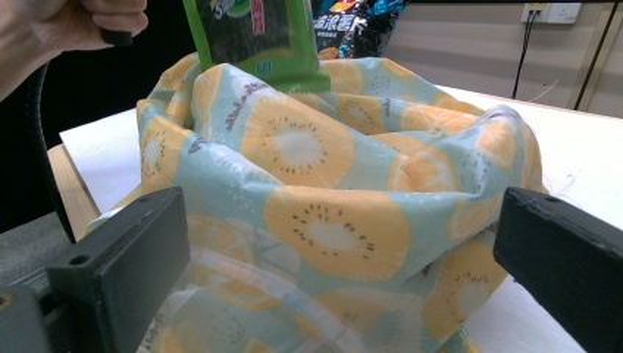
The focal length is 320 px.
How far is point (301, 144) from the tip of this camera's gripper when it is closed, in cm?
2.1

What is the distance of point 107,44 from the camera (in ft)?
0.95

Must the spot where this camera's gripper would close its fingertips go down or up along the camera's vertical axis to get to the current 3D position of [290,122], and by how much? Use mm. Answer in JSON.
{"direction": "up", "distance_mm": 26}

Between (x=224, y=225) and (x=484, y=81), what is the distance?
164.0 centimetres

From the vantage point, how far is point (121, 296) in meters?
0.06

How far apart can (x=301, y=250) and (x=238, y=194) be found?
0.03 m

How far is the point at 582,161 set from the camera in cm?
31.8

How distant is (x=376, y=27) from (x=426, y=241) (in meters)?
0.39

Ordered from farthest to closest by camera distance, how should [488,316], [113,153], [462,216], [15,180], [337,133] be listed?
[15,180]
[113,153]
[488,316]
[337,133]
[462,216]

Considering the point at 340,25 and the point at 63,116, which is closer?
the point at 340,25

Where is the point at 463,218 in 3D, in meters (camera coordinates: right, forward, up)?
(0.043, 0.090, -0.012)

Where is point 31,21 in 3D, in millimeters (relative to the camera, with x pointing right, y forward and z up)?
(-229, 261, 127)

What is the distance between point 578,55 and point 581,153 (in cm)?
120.3

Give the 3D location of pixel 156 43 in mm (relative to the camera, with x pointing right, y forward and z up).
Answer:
(-501, 1029, 430)

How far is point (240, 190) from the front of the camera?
0.307 feet

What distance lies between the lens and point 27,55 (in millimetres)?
280

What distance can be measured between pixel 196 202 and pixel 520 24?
5.135 ft

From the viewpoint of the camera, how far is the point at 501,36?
131.7 centimetres

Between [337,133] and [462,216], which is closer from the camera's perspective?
[462,216]

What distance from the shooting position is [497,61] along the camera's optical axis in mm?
1373

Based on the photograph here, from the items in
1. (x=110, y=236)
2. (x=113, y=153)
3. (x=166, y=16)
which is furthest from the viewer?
(x=166, y=16)

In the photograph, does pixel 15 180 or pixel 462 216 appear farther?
pixel 15 180

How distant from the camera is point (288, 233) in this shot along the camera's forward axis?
0.09m

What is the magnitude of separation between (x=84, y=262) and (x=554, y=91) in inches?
64.96

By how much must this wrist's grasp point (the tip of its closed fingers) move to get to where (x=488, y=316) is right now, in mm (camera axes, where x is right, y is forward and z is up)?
(102, 86, -81)

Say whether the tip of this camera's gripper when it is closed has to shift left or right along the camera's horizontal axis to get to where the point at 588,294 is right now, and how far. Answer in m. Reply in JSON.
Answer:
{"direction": "right", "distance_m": 0.046}

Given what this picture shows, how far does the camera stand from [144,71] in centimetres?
106.4
